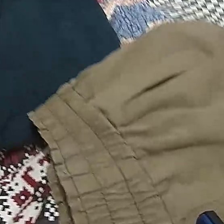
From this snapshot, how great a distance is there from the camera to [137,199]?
0.13 metres

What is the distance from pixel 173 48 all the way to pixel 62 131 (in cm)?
13.1

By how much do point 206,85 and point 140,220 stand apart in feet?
0.40

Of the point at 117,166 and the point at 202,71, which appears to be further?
the point at 202,71

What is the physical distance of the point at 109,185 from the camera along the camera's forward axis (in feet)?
0.45

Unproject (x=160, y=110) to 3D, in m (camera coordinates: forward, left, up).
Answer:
(0.181, -0.036, 0.002)

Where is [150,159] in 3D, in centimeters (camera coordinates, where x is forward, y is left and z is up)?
(15.1, -2.4, -2.9)

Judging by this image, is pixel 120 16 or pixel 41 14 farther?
pixel 120 16

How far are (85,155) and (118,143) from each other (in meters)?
0.02

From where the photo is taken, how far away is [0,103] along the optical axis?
240 mm

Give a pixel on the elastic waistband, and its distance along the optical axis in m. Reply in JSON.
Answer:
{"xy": [115, 222], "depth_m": 0.120}

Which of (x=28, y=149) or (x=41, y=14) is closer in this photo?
(x=28, y=149)

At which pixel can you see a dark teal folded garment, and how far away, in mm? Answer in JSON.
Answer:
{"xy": [14, 53], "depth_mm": 269}

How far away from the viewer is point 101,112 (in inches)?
7.57

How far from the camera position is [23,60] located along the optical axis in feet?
0.88

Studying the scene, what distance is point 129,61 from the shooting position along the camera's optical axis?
229mm

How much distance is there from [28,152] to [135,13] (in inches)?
10.03

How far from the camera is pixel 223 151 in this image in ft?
0.49

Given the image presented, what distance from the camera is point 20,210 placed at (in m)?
0.18
